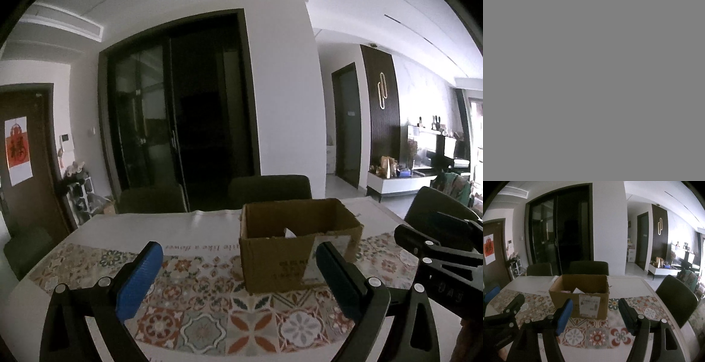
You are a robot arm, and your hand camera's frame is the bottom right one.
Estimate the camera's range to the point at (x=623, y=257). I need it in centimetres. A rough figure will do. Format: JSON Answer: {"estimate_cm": 148}
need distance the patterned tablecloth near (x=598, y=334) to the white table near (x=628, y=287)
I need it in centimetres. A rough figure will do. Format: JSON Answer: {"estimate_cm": 40}
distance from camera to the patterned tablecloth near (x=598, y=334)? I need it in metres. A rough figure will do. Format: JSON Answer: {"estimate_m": 0.28}
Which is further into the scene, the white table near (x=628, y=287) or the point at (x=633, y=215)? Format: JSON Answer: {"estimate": "point at (x=633, y=215)"}
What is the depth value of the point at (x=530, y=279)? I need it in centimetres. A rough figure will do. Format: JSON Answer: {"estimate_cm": 69}
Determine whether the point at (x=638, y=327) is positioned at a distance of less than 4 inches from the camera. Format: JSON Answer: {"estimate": true}
